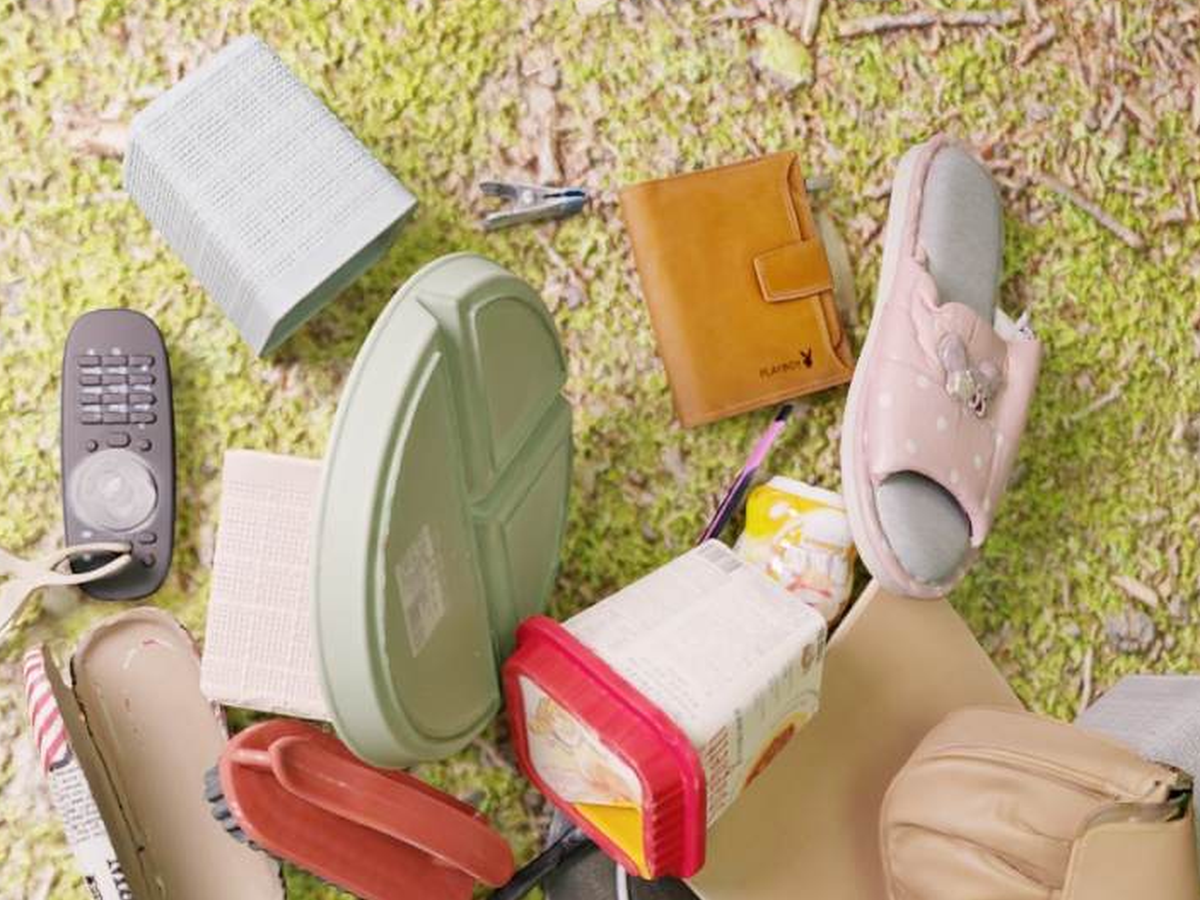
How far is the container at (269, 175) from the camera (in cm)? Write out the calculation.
Endpoints: (175, 84), (342, 291)
True size ≈ 12.4 cm
Size in the image = sqrt((342 - 175)^2 + (291 - 84)^2) = 266 px
Focal length ≈ 1570 px
Distance from the camera = focal length * true size / size in the image = 1570 * 12.4 / 266 = 73.2 cm
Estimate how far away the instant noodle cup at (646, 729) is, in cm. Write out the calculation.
Endpoints: (759, 567), (571, 821)
True size ≈ 14.7 cm
Size in the image = sqrt((759 - 571)^2 + (821 - 567)^2) = 316 px
Distance from the camera = focal length * true size / size in the image = 1570 * 14.7 / 316 = 73.0 cm
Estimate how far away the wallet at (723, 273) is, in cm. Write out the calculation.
Endpoints: (716, 167), (779, 403)
True size ≈ 13.0 cm
Size in the image = sqrt((779 - 716)^2 + (403 - 167)^2) = 244 px
Distance from the camera = focal length * true size / size in the image = 1570 * 13.0 / 244 = 83.6 cm
